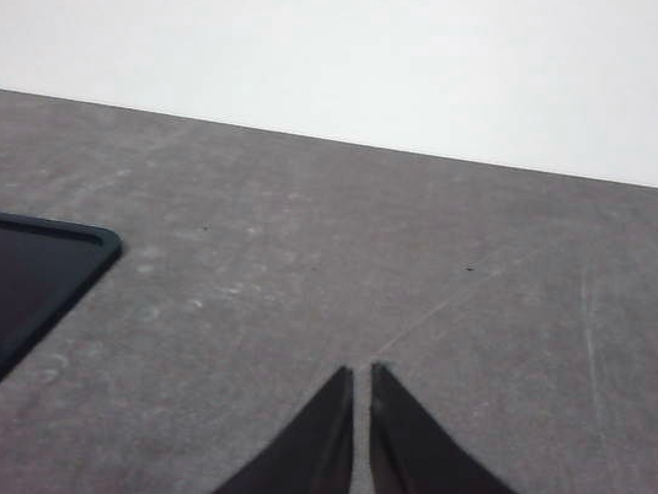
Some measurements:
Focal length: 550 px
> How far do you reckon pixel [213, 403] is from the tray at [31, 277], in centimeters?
17cm.
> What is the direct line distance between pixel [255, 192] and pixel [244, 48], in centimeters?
23cm.
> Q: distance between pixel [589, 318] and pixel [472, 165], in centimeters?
33cm.
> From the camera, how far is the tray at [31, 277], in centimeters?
38cm.
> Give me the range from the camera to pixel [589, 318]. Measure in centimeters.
41cm.
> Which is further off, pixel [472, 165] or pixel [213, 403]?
Pixel [472, 165].
